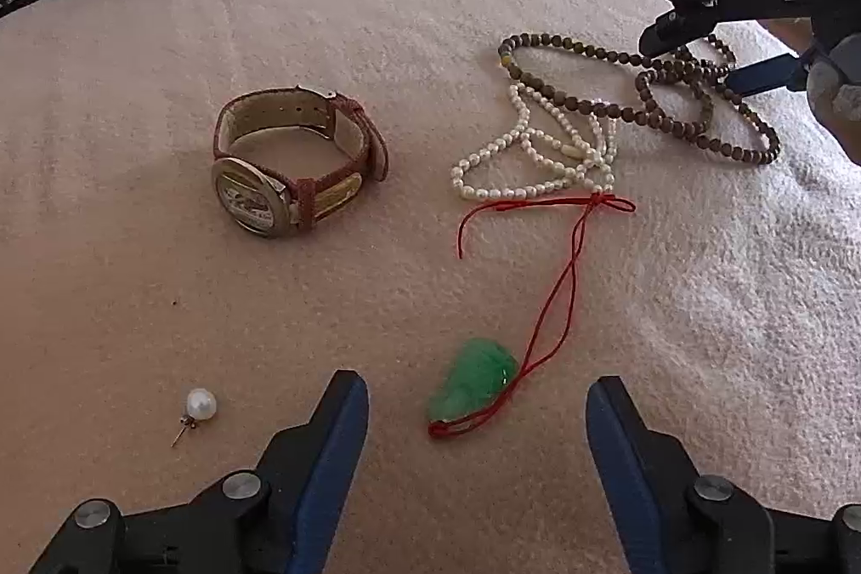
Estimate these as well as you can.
> After the wrist spins the camera half a turn around its viewing axis, where would the pearl stud be relative to the green jade pendant: left or right?
Right.
> After the green jade pendant and the pearl stud trade places, the green jade pendant ends up on which side of where it started in the image, right or left?
Left.
